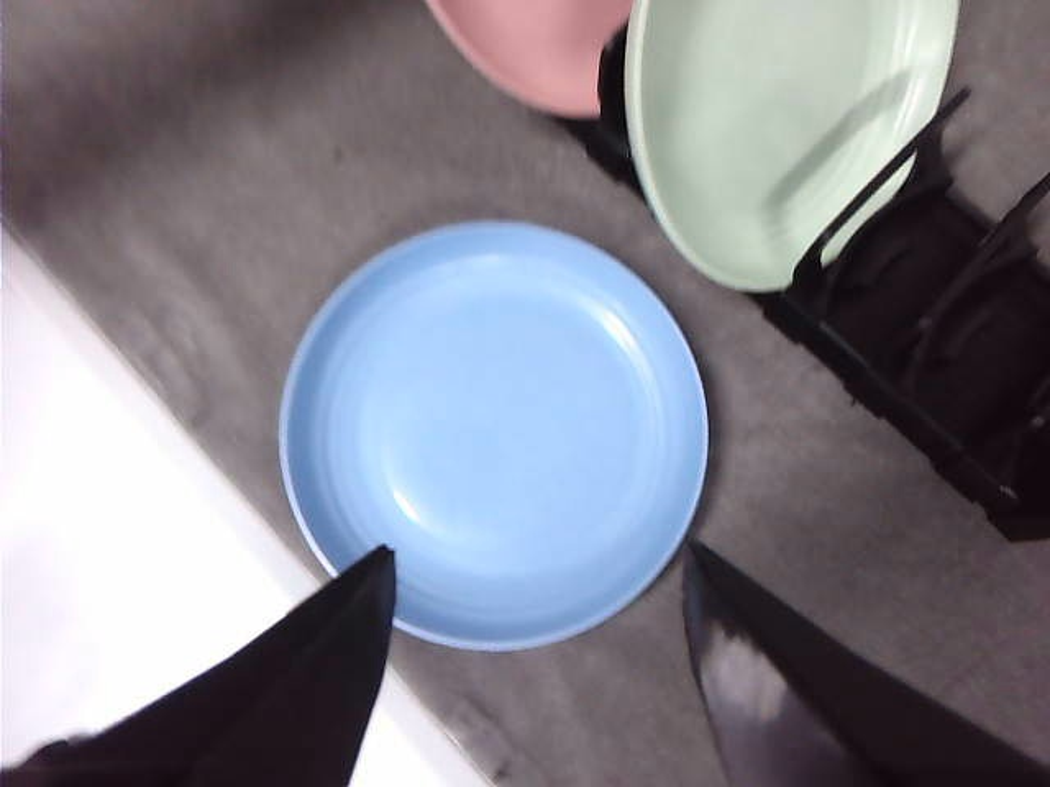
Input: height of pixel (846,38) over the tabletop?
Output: Approximately 5.6cm.
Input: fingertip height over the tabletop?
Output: Approximately 24.1cm.
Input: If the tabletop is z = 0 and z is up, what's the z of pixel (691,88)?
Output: Approximately 8.3cm.
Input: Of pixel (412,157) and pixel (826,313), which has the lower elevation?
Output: Pixel (412,157).
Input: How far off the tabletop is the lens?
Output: Approximately 36.8cm.
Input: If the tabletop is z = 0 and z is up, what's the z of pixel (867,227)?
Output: Approximately 3.0cm.
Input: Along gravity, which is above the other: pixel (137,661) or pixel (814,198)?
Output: Pixel (814,198).
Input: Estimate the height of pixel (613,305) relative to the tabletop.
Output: Approximately 1.8cm.
